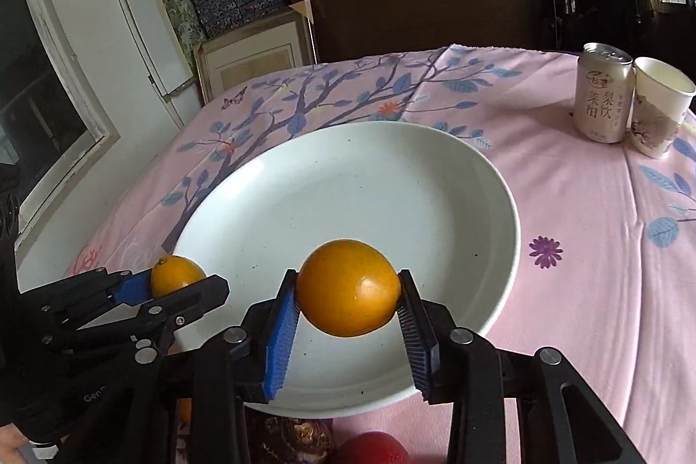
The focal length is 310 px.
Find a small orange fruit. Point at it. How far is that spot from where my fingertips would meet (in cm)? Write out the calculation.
Where the fingertips would meet: at (351, 286), depth ≈ 12.9 cm
Small orange fruit: at (348, 287), depth ≈ 9.9 cm
Ahead = object depth - fingertip depth = 9.9 - 12.9 = -3.0 cm
Right of the fingertips ≈ -0.1 cm
Down from the fingertips ≈ -0.8 cm
Straight-line distance = √(ahead² + right² + down²) = √((-3.0)² + (-0.1)² + (-0.8)²) = 3.1 cm
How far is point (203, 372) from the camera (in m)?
0.060
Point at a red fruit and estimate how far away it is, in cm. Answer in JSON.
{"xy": [373, 453], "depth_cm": 9.8}
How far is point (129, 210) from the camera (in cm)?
36.4
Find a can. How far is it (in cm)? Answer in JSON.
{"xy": [596, 105], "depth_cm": 20.6}
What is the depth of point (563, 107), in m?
0.276
